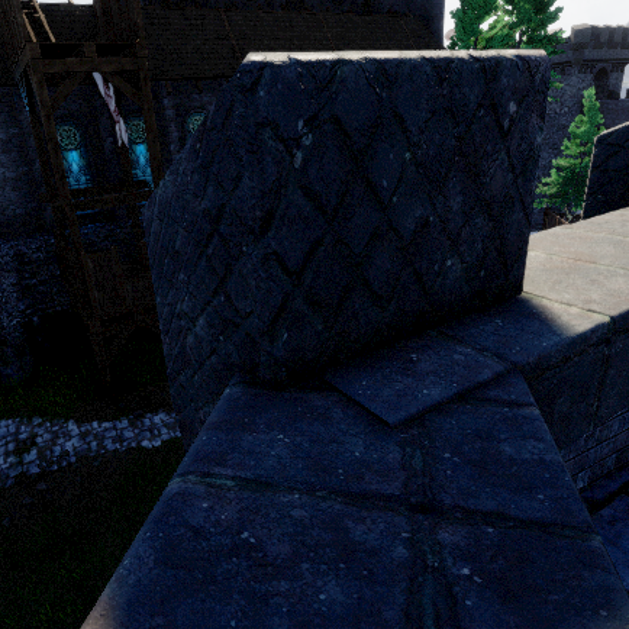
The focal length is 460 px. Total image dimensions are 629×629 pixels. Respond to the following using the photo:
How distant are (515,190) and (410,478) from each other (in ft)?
4.32

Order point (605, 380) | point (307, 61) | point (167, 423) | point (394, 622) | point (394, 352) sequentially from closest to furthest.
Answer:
point (394, 622) < point (307, 61) < point (394, 352) < point (605, 380) < point (167, 423)

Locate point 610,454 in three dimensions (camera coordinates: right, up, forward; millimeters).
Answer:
(1482, -703, 2592)

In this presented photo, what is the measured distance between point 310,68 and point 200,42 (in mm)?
23587

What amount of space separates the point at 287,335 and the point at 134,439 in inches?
564

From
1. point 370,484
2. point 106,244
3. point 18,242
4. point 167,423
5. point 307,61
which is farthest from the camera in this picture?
point 106,244

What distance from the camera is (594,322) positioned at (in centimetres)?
193

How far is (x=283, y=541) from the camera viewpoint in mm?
1009

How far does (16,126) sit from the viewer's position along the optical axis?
17014 mm

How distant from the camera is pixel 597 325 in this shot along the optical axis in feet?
6.32

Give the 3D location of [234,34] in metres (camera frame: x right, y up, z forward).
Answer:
(-3.97, 13.75, 21.86)

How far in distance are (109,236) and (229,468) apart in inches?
836

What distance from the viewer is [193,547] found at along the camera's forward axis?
990 mm

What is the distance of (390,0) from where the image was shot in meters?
29.3

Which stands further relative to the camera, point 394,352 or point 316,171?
point 394,352

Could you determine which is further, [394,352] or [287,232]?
[394,352]

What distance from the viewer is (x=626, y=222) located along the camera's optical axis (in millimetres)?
3339

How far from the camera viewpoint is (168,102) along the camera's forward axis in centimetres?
1988

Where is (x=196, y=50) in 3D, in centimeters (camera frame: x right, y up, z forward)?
(-551, 1231, 2056)

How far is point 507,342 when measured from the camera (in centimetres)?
179

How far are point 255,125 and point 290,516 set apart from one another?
982mm

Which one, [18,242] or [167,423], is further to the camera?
[18,242]

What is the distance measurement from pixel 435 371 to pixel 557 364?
51 centimetres
